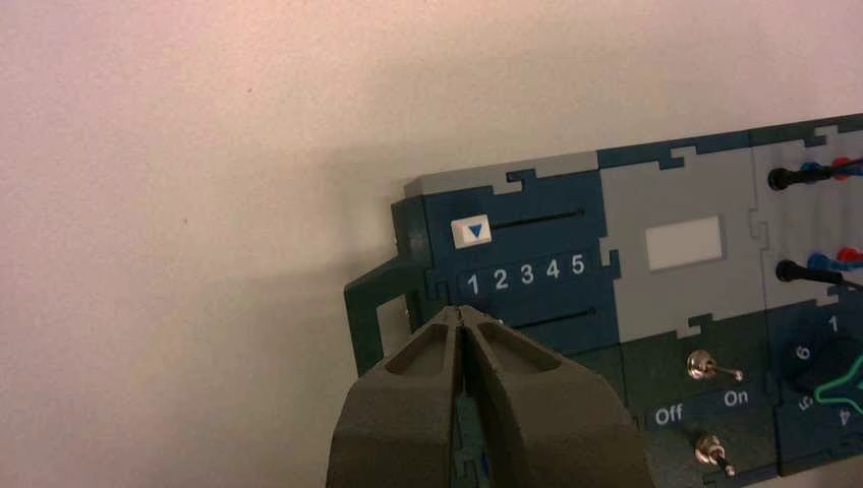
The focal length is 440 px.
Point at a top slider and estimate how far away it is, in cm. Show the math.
Position in the image: (471, 232)
Endpoints: (452, 235), (490, 228)
Size in the image = √((490 − 452)² + (235 − 228)²) = 39 px
True size ≈ 2.0 cm
Depth = focal length × true size / size in the image = 440 × 2.0 / 39 = 22.6 cm
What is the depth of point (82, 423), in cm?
28.3
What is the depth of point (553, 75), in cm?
32.5
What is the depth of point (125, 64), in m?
0.28
